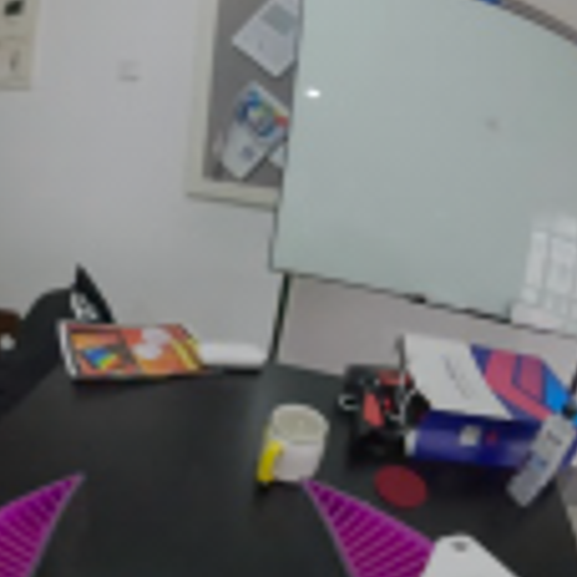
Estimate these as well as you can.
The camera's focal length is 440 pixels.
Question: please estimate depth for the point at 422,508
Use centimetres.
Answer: 59.3

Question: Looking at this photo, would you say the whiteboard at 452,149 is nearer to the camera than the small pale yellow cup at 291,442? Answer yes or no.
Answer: no

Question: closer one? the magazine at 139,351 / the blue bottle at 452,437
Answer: blue bottle

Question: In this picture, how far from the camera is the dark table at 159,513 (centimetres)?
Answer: 49.4

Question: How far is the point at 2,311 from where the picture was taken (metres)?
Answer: 1.245

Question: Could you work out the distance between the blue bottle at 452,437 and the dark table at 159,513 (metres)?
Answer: 0.500

